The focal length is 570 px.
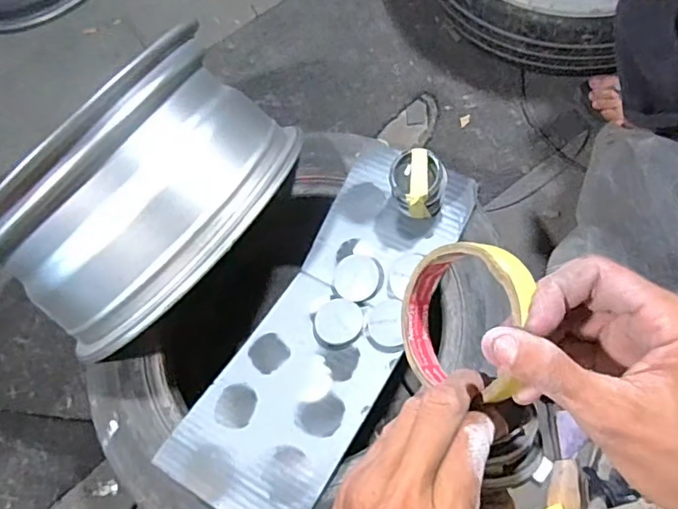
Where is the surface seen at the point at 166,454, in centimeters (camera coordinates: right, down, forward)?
(-19.1, 22.3, 64.6)

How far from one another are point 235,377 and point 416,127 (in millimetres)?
520

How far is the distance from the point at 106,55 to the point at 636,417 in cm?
116.3

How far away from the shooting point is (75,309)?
64.8cm

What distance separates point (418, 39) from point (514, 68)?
183 millimetres

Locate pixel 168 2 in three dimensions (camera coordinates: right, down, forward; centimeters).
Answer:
(-33.9, -50.3, 115.9)

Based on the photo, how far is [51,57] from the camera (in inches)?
45.44

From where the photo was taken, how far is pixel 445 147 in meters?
0.931

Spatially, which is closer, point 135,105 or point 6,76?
point 135,105

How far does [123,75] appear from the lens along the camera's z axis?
0.587 meters

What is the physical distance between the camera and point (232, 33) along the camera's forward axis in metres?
1.111

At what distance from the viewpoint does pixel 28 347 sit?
36.53 inches

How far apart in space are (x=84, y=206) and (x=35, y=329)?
43.2cm

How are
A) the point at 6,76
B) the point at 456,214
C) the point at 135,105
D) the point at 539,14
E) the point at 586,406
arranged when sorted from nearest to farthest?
the point at 586,406
the point at 135,105
the point at 456,214
the point at 539,14
the point at 6,76

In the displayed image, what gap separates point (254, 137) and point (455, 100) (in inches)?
16.75

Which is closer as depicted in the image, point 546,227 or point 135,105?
point 135,105

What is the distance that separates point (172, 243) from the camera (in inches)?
23.94

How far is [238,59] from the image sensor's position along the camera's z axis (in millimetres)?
1081

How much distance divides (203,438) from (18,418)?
15.86 inches

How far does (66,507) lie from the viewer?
0.822 meters

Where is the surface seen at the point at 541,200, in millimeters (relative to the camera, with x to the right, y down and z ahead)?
(321, -86, 876)

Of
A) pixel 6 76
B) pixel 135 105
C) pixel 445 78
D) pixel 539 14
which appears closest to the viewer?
pixel 135 105

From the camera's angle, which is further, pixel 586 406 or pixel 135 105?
pixel 135 105
